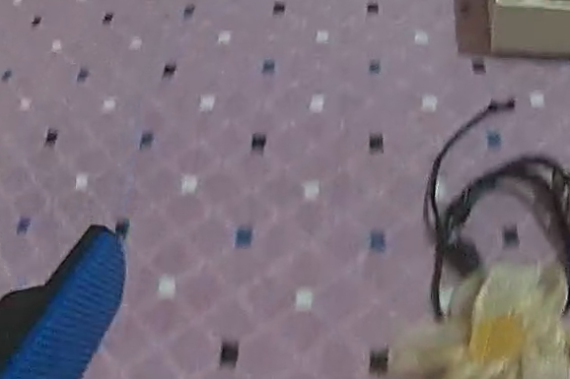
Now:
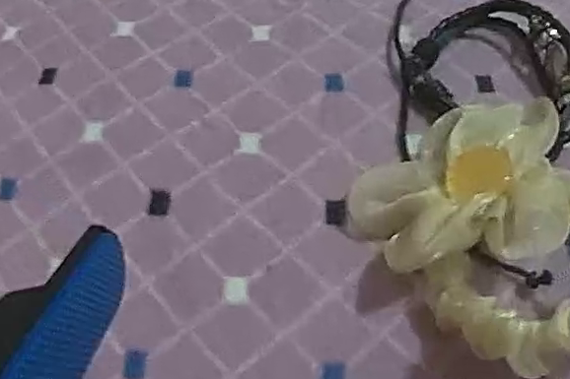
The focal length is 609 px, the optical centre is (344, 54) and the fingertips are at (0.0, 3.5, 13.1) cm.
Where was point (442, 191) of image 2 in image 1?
[466, 352]
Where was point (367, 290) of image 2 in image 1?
out of view
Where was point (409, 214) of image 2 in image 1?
[439, 370]
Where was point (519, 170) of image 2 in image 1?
[530, 337]
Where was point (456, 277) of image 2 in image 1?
out of view
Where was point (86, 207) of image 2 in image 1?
[166, 355]
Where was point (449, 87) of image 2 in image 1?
[477, 244]
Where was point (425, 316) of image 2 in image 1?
out of view
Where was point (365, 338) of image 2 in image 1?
out of view
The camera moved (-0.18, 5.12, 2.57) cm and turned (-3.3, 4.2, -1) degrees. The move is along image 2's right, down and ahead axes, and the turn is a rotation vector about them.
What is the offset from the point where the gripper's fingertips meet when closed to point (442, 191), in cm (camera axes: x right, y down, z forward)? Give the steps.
Match in image 1: (466, 352)
Lens distortion: too large to triangulate
Estimated depth ≈ 16.0 cm
Right of the camera = (x - centre x) · depth / focal length = (442 - 344) · 16.0 / 609 = 2.6 cm
Down from the camera = (y - centre y) · depth / focal length = (191 - 54) · 16.0 / 609 = 3.6 cm
Offset = (right, down, depth) - fingertips = (2.6, 3.6, 16.0) - (0.0, 3.5, 13.1) = (2.6, 0.1, 2.9) cm
Between the fingers? no
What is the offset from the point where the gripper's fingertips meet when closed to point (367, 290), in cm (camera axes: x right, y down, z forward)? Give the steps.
Match in image 1: out of view, so can't triangulate
Estimated depth ≈ 16.0 cm
Right of the camera ≈ 0.6 cm
Down from the camera ≈ 6.6 cm
Offset = (right, down, depth) - fingertips = (0.6, 6.6, 16.0) - (0.0, 3.5, 13.1) = (0.6, 3.1, 2.9) cm
Between the fingers? no
